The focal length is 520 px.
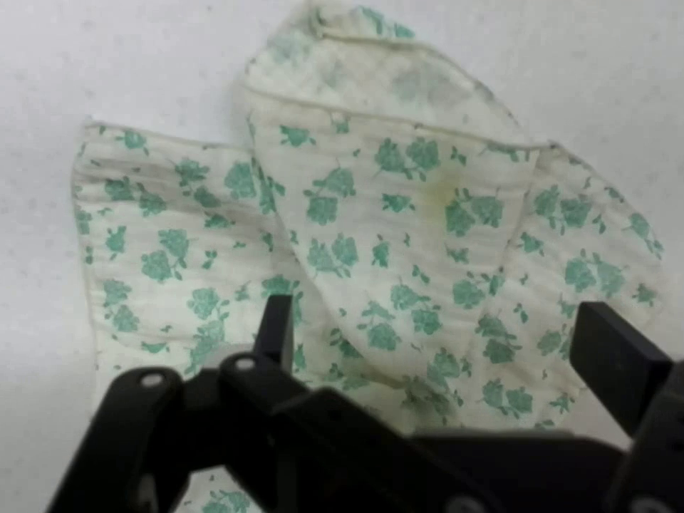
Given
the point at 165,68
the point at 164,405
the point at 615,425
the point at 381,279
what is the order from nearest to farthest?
the point at 164,405 → the point at 165,68 → the point at 381,279 → the point at 615,425

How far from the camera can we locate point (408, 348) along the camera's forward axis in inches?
9.88

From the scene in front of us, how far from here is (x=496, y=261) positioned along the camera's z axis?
230 mm

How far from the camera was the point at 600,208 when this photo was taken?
236 millimetres

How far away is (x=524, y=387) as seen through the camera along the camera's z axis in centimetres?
26.4

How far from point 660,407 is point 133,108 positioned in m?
0.205

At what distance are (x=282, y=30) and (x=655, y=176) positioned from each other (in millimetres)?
174

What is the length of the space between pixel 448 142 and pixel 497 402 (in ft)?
0.452

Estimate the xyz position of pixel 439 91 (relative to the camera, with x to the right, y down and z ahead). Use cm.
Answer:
(3.9, -6.6, 20.8)

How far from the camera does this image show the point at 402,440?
86mm

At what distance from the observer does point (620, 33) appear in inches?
8.38

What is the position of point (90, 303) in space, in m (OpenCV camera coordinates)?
(-0.116, 0.022, 0.241)

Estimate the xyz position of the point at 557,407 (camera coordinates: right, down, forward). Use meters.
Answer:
(0.111, 0.078, 0.269)

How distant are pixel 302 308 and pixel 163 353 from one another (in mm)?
72

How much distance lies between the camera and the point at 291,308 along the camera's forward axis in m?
0.146

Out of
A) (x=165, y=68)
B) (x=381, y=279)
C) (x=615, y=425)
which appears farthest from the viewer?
(x=615, y=425)

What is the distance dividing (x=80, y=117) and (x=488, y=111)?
0.165 meters

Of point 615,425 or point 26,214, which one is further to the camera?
point 615,425

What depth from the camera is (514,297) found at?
0.250 metres

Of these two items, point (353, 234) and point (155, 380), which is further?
point (353, 234)

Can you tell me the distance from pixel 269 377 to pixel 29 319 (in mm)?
185

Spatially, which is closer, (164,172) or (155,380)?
(155,380)

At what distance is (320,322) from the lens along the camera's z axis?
252 millimetres
